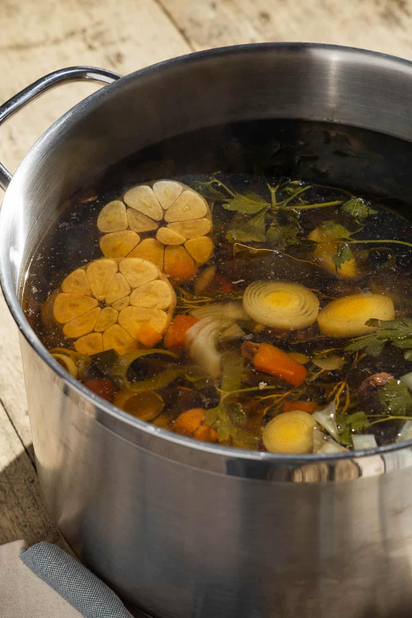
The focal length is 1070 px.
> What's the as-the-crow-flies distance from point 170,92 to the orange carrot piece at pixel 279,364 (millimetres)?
184
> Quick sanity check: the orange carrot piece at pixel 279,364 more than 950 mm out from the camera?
no
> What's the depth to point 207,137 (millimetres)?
636
